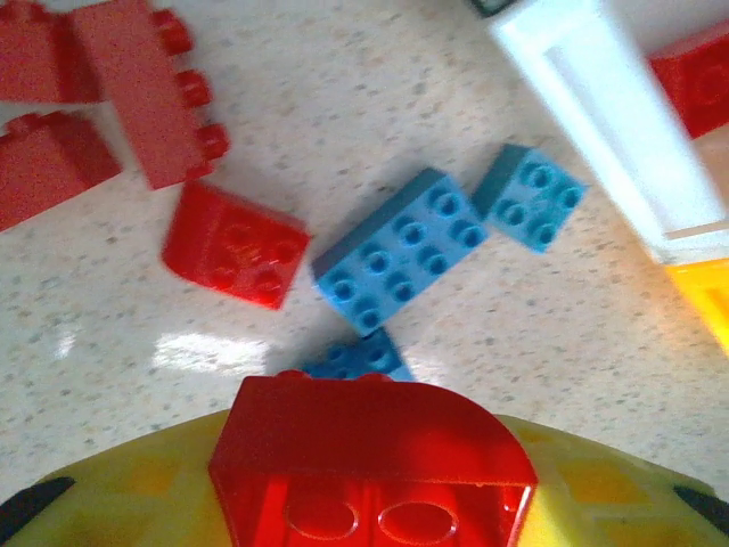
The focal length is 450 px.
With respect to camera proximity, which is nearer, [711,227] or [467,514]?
[467,514]

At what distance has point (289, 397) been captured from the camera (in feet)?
0.260

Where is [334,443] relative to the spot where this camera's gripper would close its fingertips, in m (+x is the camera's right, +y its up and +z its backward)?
(-0.006, 0.007, 0.023)

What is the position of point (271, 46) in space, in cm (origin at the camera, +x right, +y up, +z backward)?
(-3.1, 7.7, -14.9)

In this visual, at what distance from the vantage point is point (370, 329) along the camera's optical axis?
0.170m

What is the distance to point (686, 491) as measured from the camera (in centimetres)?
6.1

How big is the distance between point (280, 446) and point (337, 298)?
9.5 cm

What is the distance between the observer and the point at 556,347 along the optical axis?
0.724ft

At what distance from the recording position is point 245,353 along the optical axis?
18.8 cm

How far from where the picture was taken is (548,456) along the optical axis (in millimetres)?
70

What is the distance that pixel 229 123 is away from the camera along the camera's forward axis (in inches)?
6.11

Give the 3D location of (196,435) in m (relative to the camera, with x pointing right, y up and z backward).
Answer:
(-0.029, -0.028, -0.077)

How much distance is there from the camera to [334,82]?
0.157 meters

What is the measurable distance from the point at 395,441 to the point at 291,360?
0.422 feet

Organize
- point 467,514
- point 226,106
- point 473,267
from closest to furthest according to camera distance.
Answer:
point 467,514 < point 226,106 < point 473,267

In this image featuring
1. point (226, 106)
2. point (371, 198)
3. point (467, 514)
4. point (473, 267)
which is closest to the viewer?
point (467, 514)

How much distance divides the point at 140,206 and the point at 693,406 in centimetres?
30.9

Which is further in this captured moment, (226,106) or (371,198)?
(371,198)

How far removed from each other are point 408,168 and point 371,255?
4.0cm

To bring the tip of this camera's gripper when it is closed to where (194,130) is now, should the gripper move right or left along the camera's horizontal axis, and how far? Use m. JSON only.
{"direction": "left", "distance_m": 0.050}

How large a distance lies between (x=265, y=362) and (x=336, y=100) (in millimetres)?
111

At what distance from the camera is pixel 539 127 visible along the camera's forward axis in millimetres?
177

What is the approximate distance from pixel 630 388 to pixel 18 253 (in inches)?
11.49

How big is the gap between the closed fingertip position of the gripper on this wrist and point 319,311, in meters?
0.099

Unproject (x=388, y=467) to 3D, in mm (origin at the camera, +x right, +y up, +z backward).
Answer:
(4, -30, -67)

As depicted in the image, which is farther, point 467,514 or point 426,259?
point 426,259

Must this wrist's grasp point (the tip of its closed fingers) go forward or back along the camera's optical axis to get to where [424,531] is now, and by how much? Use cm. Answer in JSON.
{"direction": "back", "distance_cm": 2.1}
